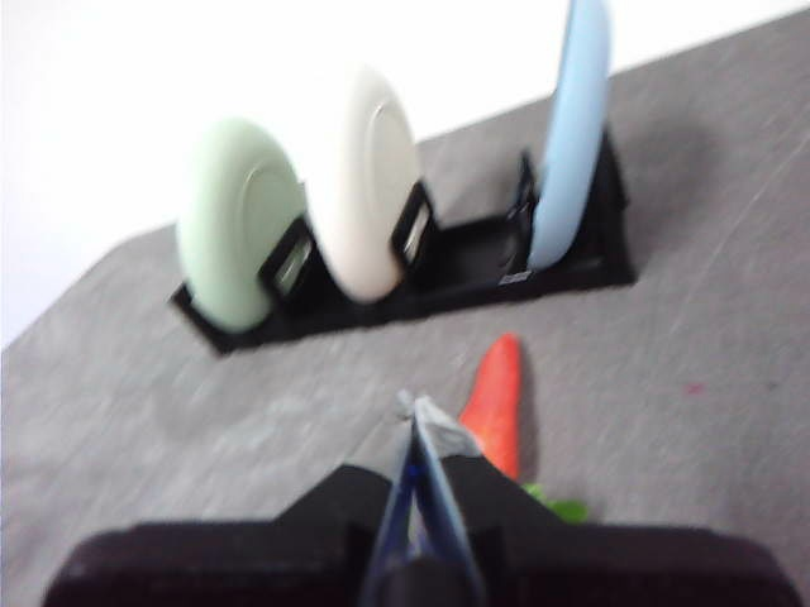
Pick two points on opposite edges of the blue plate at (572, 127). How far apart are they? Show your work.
Real size ≈ 3.1 cm
Edges: (547, 132), (601, 141)
Apparent size = sqrt((601 - 547)^2 + (141 - 132)^2) = 55 px
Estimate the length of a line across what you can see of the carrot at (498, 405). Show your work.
Real size ≈ 3.3 cm
Edges: (466, 405), (519, 406)
Apparent size = sqrt((519 - 466)^2 + (406 - 405)^2) = 53 px
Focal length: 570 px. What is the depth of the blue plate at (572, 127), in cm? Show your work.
Distance = focal length * real size / apparent size = 570 * 3.1 / 55 = 32.1 cm
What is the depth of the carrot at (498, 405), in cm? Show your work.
Distance = focal length * real size / apparent size = 570 * 3.3 / 53 = 35.5 cm
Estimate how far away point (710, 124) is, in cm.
52.1
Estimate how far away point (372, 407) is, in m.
0.424
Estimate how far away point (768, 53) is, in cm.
57.7
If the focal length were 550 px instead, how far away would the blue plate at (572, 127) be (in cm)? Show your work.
Distance = focal length * real size / apparent size = 550 * 3.1 / 55 = 31.0 cm
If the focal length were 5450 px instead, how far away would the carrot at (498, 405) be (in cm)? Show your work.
Distance = focal length * real size / apparent size = 5450 * 3.3 / 53 = 339.3 cm
